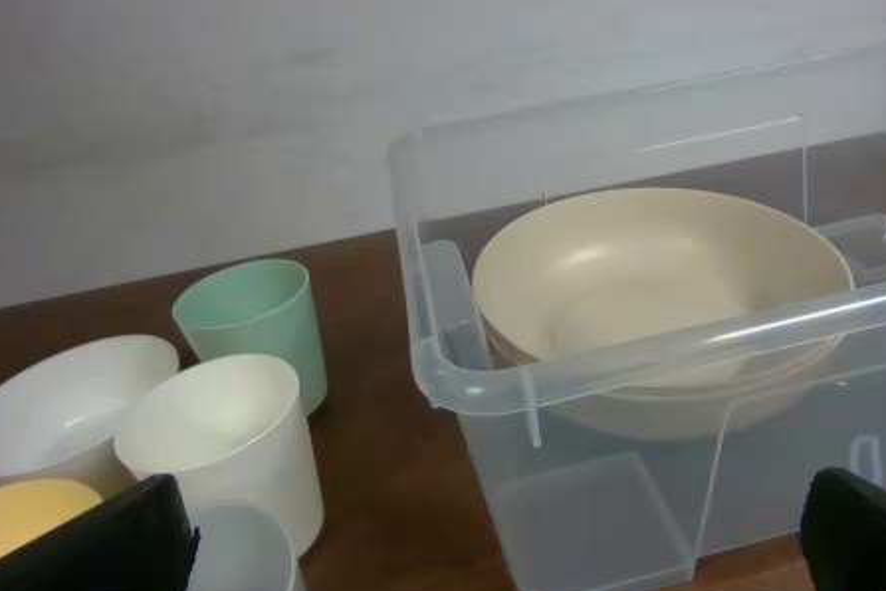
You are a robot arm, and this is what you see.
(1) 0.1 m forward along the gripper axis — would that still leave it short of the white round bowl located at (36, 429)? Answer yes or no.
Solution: yes
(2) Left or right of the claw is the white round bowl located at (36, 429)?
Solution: left
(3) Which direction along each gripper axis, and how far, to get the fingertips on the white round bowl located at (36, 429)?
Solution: left by 0.292 m, down by 0.187 m, forward by 0.244 m
